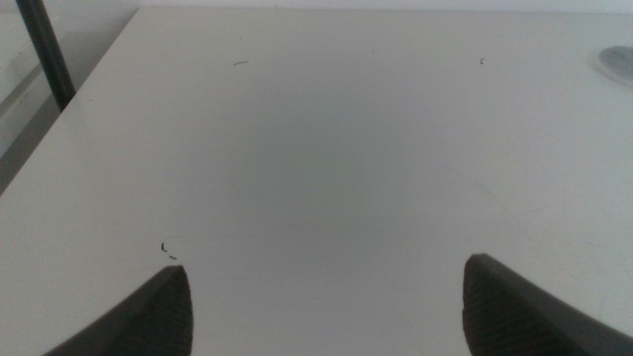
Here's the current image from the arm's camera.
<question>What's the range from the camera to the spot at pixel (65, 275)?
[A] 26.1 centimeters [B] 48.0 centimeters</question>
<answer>A</answer>
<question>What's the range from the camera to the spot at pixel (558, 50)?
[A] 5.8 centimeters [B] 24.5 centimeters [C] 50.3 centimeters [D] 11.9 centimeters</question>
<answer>C</answer>
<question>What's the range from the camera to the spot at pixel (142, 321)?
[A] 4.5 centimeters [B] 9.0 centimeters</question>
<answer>B</answer>
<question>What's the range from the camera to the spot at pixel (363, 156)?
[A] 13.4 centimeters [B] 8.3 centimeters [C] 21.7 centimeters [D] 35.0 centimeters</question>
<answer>D</answer>
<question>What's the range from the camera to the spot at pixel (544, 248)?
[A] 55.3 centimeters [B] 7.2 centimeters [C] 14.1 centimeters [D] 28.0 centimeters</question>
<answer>D</answer>
